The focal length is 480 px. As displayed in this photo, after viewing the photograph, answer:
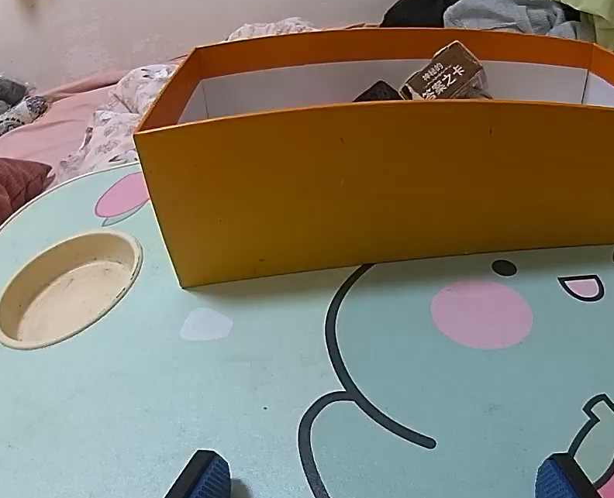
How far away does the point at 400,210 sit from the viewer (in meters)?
0.171

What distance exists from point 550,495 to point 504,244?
0.114 metres

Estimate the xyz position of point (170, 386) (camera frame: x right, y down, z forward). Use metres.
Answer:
(-0.045, 0.043, 0.147)

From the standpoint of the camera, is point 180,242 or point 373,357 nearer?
point 373,357

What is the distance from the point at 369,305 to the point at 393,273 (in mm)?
20

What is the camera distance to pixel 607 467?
10.2 cm

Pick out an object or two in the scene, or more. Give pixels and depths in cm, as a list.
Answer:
- pale green cartoon table [89,436]: 13.4 cm
- brown carton [445,74]: 21.7 cm
- orange box [429,187]: 16.5 cm

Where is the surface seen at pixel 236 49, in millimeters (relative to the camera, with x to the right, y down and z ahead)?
(-42, -112, 250)

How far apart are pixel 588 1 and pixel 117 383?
3.810ft

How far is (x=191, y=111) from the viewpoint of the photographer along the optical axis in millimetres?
234

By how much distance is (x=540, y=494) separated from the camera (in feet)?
0.308

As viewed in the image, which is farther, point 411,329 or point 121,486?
point 411,329

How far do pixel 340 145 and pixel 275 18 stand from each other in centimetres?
136.4

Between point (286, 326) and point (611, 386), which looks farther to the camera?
point (286, 326)

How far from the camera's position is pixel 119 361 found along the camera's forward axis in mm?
159

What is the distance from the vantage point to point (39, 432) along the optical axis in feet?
0.448

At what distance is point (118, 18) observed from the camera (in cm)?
127.3

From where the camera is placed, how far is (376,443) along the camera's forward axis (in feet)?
0.397
